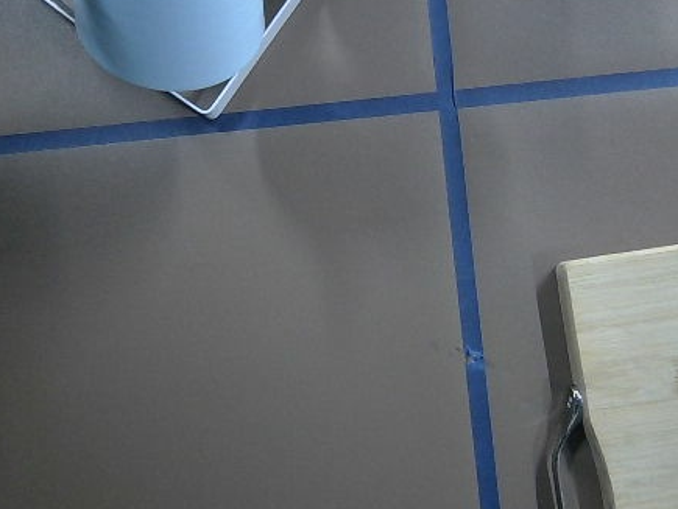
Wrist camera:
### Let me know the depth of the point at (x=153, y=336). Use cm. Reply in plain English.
The estimated depth of the point at (x=153, y=336) from the camera is 37.2 cm.

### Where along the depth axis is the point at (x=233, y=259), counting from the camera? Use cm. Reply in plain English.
The estimated depth of the point at (x=233, y=259) from the camera is 37.3 cm.

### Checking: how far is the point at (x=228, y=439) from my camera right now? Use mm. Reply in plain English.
The estimated depth of the point at (x=228, y=439) from the camera is 368 mm.

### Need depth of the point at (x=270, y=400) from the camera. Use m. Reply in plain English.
The point at (x=270, y=400) lies at roughly 0.368 m from the camera.

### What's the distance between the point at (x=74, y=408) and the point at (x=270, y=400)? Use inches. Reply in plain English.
The Euclidean distance from the point at (x=74, y=408) to the point at (x=270, y=400) measures 3.9 in.

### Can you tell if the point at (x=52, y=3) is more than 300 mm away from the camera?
Yes

